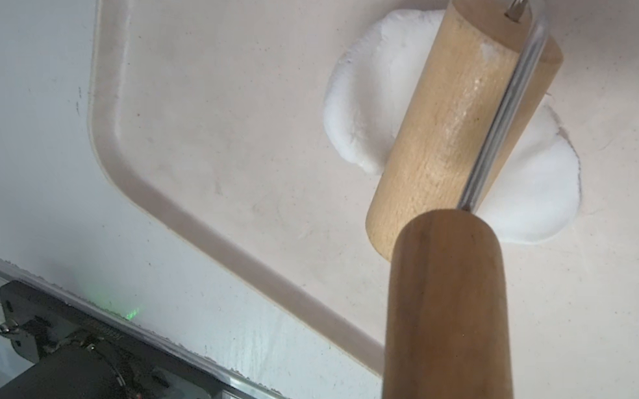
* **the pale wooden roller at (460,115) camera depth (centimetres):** 12.7
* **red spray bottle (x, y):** not in the image
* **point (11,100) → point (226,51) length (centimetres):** 18.2
